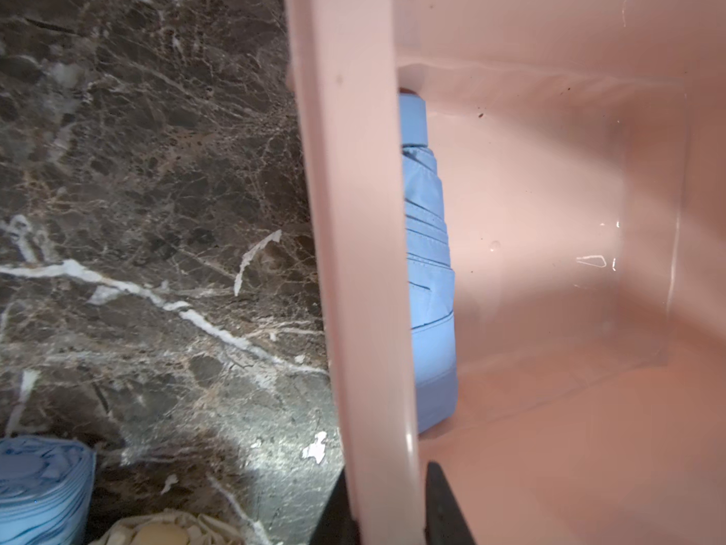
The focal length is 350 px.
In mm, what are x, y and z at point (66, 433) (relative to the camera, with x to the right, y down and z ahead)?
(-147, 76, 184)

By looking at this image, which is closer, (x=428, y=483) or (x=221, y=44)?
(x=428, y=483)

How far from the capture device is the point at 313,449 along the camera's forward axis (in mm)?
218

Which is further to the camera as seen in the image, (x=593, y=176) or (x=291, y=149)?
(x=593, y=176)

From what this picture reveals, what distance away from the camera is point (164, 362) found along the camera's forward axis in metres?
0.194

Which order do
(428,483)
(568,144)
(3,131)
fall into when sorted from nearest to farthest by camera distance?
(428,483)
(3,131)
(568,144)

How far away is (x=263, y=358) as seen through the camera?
207mm

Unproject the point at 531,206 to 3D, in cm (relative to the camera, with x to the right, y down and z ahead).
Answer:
(11.1, -4.0, 22.0)

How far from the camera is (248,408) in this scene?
206 millimetres

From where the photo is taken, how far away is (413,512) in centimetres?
6.7

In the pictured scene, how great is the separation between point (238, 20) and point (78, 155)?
0.336ft

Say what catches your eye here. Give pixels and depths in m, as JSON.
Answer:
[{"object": "umbrella", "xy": [428, 275], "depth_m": 0.152}]

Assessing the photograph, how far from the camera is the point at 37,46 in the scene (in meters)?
0.174

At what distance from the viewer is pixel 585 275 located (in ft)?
0.788

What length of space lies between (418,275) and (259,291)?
0.328ft

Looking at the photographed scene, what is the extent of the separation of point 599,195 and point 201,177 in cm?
25.9

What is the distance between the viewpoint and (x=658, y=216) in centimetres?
22.7

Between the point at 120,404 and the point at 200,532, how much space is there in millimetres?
75
